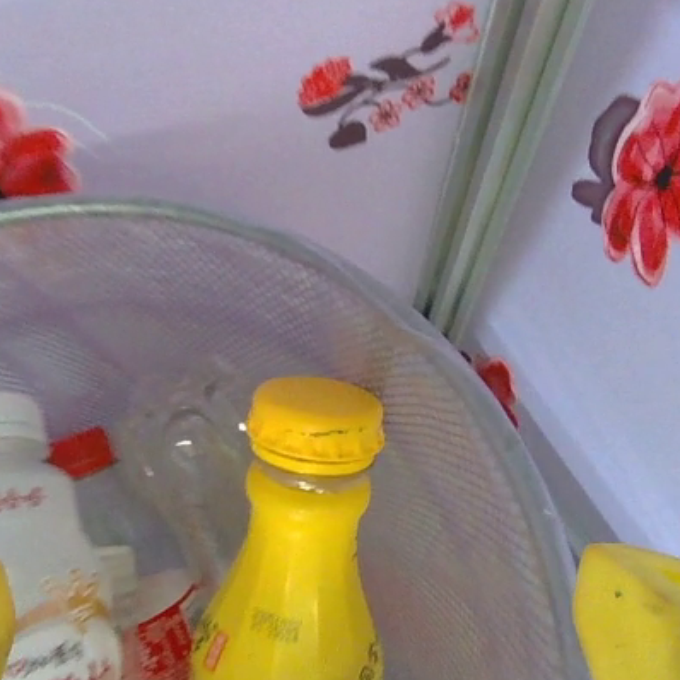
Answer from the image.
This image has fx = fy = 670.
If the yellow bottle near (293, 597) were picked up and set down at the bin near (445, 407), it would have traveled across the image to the right.
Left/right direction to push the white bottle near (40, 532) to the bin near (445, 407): right.
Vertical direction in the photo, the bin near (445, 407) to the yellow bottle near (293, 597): down.
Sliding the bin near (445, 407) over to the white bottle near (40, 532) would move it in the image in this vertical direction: down.
